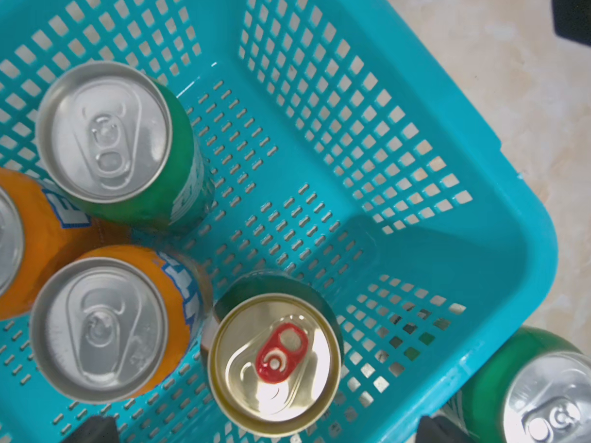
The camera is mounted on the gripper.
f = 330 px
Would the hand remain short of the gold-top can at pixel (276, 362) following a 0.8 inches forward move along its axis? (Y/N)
Y
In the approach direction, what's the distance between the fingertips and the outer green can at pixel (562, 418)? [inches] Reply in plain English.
Along the tool axis, the outer green can at pixel (562, 418) sits beyond the tool tip by 1.1 inches.
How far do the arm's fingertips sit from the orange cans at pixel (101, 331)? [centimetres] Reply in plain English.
The orange cans at pixel (101, 331) sits 7.1 centimetres from the gripper's fingertips.
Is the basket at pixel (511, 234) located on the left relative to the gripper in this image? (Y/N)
N
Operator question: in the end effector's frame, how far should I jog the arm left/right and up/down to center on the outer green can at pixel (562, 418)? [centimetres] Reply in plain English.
To line the gripper up with the outer green can at pixel (562, 418) in its own frame, it should move 13.0 centimetres right and 3.8 centimetres down.
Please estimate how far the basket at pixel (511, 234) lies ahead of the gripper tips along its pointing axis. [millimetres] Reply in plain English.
Along where the gripper points, the separation between its tips and the basket at pixel (511, 234) is 72 millimetres.
